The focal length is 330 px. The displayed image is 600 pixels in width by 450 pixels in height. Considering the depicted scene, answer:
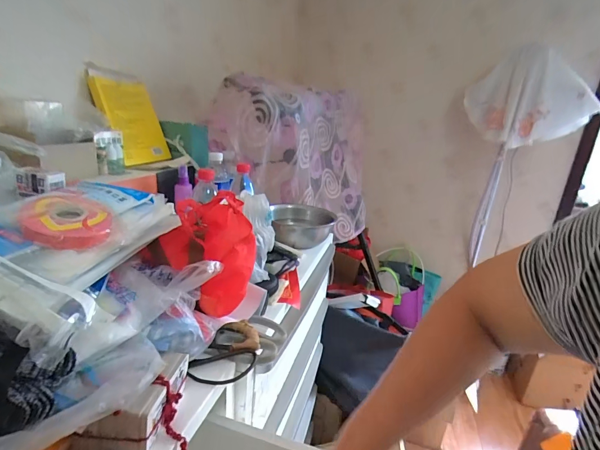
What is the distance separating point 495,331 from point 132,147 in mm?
748

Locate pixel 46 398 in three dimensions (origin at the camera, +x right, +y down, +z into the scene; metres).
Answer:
(-0.193, 0.132, 0.254)

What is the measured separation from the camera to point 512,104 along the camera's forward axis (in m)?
1.355

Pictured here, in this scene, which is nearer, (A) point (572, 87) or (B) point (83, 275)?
(B) point (83, 275)

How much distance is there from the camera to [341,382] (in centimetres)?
111.4

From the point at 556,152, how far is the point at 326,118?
3.652 feet

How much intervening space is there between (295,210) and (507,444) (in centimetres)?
165.4

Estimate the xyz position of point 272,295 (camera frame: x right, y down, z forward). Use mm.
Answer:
(-50, 126, 601)

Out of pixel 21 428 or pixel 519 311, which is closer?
pixel 21 428

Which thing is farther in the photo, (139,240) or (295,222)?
(295,222)

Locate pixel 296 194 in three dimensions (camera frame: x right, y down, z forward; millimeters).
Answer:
(-9, -88, 982)

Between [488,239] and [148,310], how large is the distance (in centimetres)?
167.1

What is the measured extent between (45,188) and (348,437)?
1.606 feet

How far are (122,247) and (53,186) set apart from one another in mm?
184

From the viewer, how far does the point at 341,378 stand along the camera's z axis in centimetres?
111.7

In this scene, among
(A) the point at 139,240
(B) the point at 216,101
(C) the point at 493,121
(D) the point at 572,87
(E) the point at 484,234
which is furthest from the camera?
(E) the point at 484,234

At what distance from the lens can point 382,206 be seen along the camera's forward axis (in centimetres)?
178.6

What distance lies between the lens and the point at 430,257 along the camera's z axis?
76.26 inches

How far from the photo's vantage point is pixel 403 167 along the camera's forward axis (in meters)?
1.724

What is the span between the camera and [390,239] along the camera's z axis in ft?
6.121

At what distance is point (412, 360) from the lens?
36.7cm

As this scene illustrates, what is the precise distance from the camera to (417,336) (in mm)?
373

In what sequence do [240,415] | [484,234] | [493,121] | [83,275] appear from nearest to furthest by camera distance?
[83,275] → [240,415] → [493,121] → [484,234]
